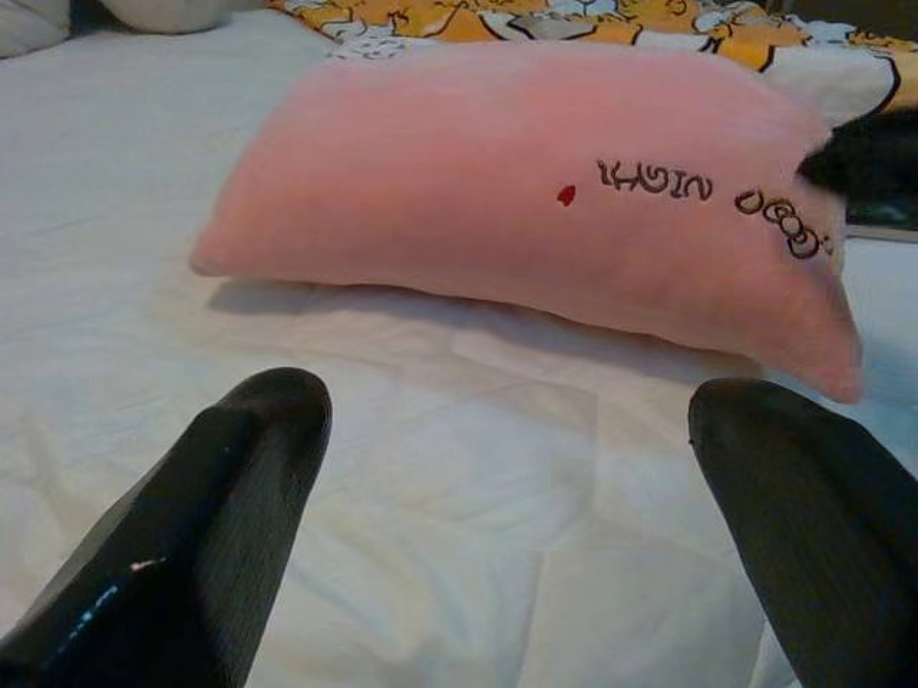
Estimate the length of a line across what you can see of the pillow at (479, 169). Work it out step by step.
True span ≈ 32.1 cm
Opposite edges: (264, 127), (840, 242)
Apparent span = sqrt((840 - 264)^2 + (242 - 127)^2) = 587 px
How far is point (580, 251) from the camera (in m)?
0.298
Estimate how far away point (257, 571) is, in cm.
7.3
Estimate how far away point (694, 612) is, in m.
0.250
